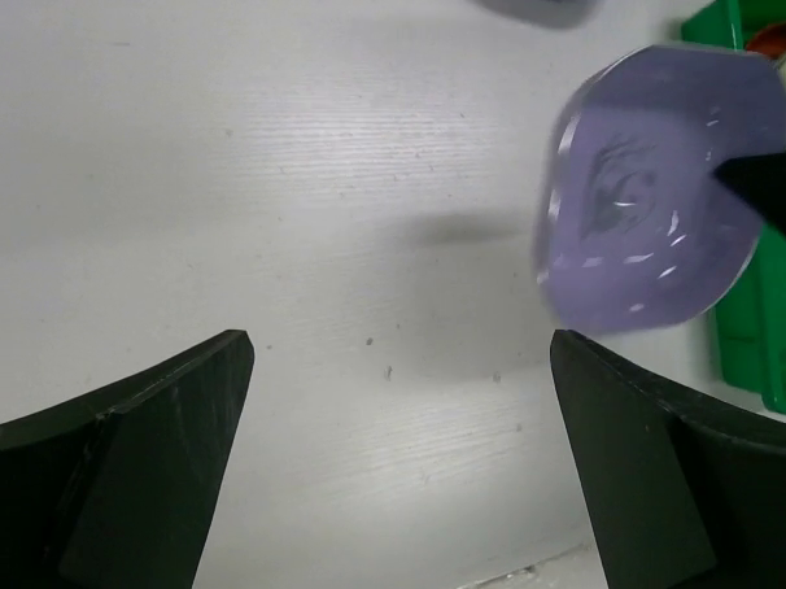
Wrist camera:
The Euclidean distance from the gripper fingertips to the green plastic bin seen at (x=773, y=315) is 405mm.
